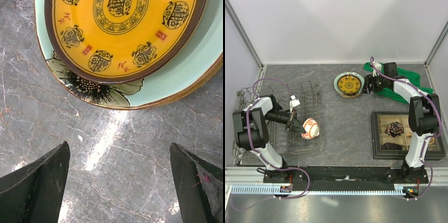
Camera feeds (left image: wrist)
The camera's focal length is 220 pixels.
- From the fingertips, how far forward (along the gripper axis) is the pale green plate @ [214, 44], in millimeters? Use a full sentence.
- The remaining forward travel before the fingers are even with the pale green plate @ [214, 44] is 67mm.
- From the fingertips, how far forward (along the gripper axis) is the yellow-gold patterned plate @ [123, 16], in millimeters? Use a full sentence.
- The remaining forward travel before the fingers are even with the yellow-gold patterned plate @ [123, 16] is 119mm.
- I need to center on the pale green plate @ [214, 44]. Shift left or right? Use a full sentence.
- Relative to my fingers, the pale green plate @ [214, 44] is on my right.
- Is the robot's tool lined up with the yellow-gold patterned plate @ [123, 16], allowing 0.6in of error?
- No
